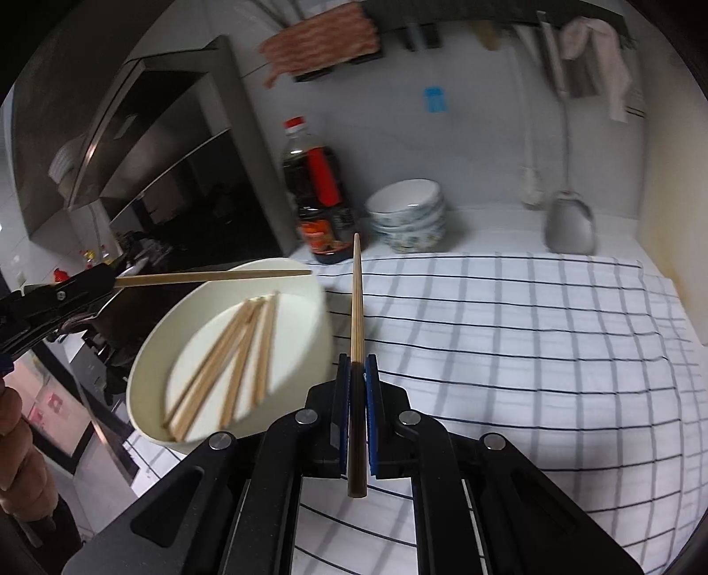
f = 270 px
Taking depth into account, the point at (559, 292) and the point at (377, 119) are 38.5 cm apart.
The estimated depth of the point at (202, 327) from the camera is 39.7 cm.
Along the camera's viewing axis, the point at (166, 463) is 22.7 cm out.
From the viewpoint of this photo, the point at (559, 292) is 27.6 cm away.
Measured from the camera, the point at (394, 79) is 32.3 cm away.
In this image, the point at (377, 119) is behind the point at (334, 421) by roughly 30.6 cm.
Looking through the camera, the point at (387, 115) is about 37.2 cm away.
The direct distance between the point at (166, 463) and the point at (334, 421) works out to 31.3 cm.
